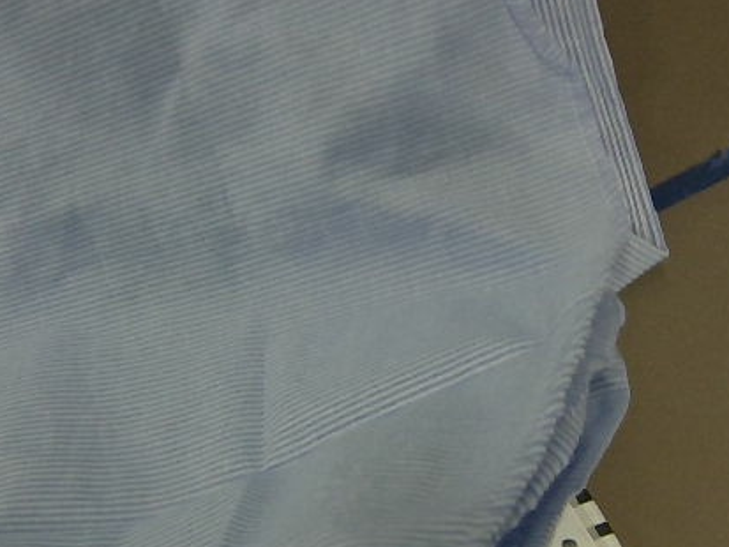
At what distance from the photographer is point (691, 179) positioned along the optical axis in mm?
308

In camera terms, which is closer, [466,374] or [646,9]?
[466,374]

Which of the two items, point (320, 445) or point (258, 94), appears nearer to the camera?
point (320, 445)

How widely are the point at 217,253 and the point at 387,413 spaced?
0.306 ft

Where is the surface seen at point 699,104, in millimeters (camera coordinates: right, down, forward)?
(120, -61, 298)

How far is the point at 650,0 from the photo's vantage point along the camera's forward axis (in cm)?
28.8

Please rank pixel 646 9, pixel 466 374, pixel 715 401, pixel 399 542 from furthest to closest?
pixel 715 401 > pixel 646 9 > pixel 466 374 > pixel 399 542

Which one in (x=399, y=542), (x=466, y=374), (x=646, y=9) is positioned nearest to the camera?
(x=399, y=542)

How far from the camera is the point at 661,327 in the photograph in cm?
33.1

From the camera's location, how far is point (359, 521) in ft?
0.632

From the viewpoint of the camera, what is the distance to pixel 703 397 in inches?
13.36

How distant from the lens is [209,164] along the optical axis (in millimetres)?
297

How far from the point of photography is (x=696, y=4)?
287mm

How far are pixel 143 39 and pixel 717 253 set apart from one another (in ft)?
0.752

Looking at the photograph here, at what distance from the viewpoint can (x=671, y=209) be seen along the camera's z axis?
313mm

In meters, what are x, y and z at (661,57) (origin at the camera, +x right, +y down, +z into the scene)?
(0.105, -0.077, 0.294)

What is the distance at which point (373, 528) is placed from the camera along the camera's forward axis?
18.6 centimetres

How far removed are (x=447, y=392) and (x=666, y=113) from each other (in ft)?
0.444

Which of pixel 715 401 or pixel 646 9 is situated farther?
pixel 715 401

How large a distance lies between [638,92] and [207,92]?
0.156 meters

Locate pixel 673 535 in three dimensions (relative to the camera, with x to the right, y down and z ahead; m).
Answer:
(0.136, 0.116, 0.365)

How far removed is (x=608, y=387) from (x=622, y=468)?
0.355 feet
